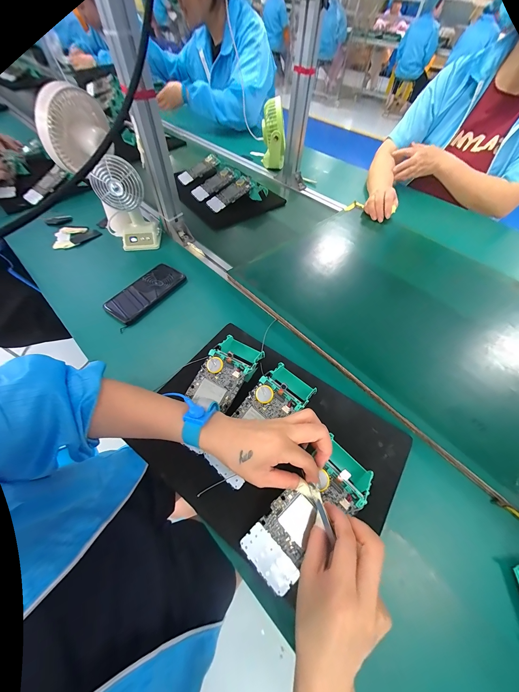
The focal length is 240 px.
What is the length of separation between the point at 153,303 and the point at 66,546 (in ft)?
1.198

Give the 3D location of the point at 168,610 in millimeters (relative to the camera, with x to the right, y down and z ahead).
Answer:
(-134, 390, 352)

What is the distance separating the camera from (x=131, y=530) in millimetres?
367

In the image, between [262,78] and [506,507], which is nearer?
[506,507]

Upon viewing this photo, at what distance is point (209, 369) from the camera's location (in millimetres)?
357

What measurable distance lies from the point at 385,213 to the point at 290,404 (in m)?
0.633

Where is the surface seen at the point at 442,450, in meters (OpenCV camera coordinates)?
(0.259, 0.147, 0.337)

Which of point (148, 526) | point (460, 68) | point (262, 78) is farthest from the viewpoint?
point (262, 78)

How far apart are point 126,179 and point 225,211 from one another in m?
0.272

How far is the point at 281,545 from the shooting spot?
263 mm

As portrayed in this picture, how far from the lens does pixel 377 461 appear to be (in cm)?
32.9

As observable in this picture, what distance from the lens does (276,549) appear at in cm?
26.5

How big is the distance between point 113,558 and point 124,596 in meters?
0.046

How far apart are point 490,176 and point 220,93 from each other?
3.486 ft

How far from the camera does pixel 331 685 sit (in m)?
0.177

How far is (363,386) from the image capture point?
0.388 metres

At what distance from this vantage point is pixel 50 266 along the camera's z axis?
633 mm

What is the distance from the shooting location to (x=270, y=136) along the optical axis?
0.782m

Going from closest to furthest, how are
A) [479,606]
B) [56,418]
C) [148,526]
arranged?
[56,418] → [479,606] → [148,526]

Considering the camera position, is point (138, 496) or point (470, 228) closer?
point (138, 496)

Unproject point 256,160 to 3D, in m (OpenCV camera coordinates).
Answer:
(-0.011, -0.717, 0.922)

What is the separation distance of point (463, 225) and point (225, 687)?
163.3 cm

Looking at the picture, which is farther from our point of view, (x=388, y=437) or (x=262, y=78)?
(x=262, y=78)
